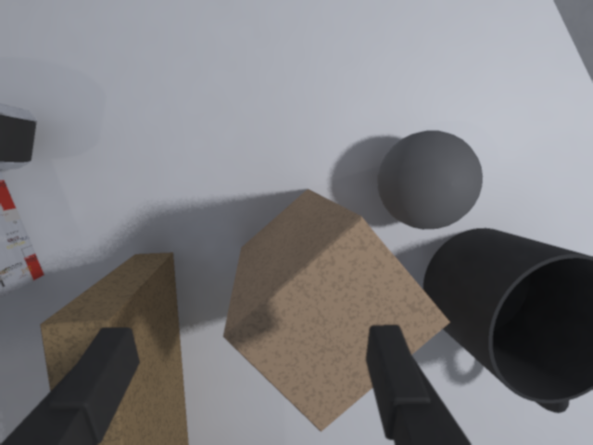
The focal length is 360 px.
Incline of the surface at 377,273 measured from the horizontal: 0°
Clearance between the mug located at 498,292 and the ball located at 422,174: 1.1 inches
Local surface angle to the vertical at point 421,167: 53°
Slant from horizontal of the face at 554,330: 90°
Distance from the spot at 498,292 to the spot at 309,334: 5.4 inches
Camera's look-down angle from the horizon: 79°
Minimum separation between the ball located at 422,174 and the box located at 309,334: 1.2 inches
